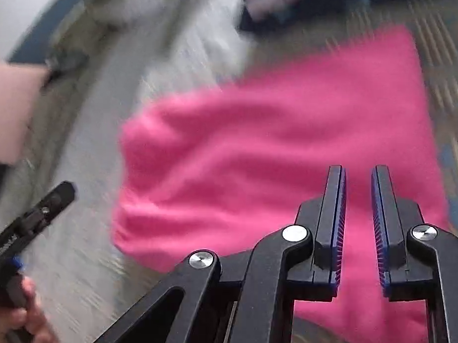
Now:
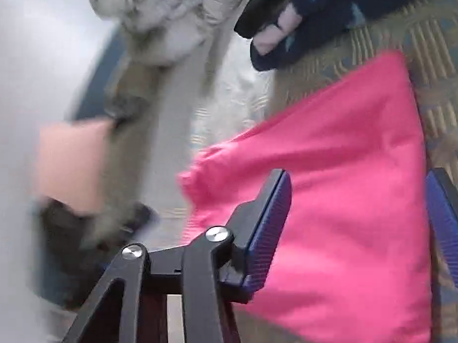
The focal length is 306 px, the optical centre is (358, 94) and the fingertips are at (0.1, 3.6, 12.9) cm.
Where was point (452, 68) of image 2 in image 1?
[456, 55]
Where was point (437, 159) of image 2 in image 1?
[444, 129]
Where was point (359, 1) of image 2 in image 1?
out of view
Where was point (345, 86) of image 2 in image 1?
[345, 56]
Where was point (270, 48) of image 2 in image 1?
[263, 14]
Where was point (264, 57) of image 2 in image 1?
[253, 21]
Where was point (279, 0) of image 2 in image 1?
out of view
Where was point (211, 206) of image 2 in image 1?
[156, 170]
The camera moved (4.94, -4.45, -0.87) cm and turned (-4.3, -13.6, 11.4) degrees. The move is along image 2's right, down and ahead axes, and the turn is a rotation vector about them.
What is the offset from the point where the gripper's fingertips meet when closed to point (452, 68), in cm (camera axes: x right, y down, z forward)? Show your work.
Match in image 1: (456, 55)
Lens distortion: small
Without the rotation = (456, 55) rotated by (4.3, 13.6, -11.4) degrees = (532, -3)
Parallax in x = 532 - 452 = 80 px
Pixels from centre = 532 - 358 = 174 px
Depth = (focal length * move right - pixels from centre * move ahead) / parallax = (306 * 4.94 - 174 * (-0.87)) / 80 = (1511.64 - (-151.38)) / 80 = 1663.02 / 80 = 20.8 cm
Right of the camera ~ 6.6 cm
Down from the camera ~ -1.8 cm
From the fingertips = (right, down, depth) - fingertips = (6.6, -1.8, 20.8) - (0.1, 3.6, 12.9) = (6.5, -5.4, 7.9) cm
Between the fingers? no
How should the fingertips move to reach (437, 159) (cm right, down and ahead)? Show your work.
Match in image 1: (444, 129)
Lens distortion: small
Without the rotation = (444, 129) rotated by (4.3, 13.6, -11.4) degrees = (532, 81)
Parallax in x = 532 - 437 = 95 px
Pixels from centre = 532 - 358 = 174 px
Depth = (focal length * move right - pixels from centre * move ahead) / parallax = (306 * 4.94 - 174 * (-0.87)) / 95 = (1511.64 - (-151.38)) / 95 = 1663.02 / 95 = 17.5 cm
Right of the camera ~ 4.7 cm
Down from the camera ~ 3.9 cm
From the fingertips = (right, down, depth) - fingertips = (4.7, 3.9, 17.5) - (0.1, 3.6, 12.9) = (4.6, 0.3, 4.6) cm
Between the fingers? no
